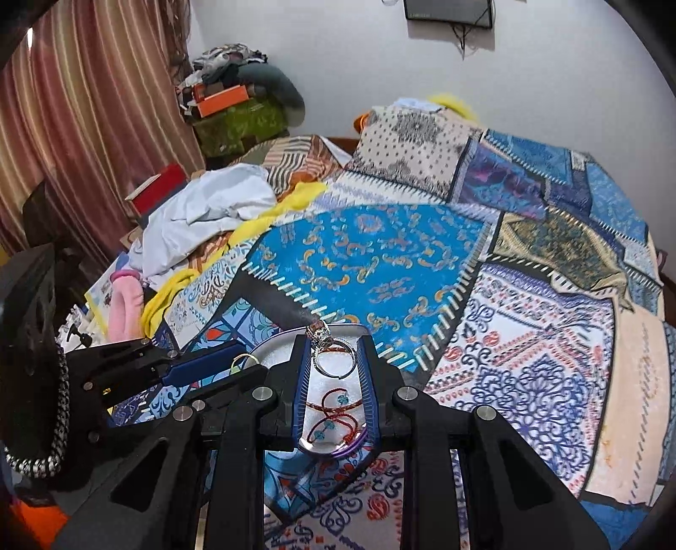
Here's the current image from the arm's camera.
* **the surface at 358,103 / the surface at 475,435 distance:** 158 cm
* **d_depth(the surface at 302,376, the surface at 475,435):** 3 cm
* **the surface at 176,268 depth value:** 58 cm
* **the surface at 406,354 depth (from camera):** 20 cm
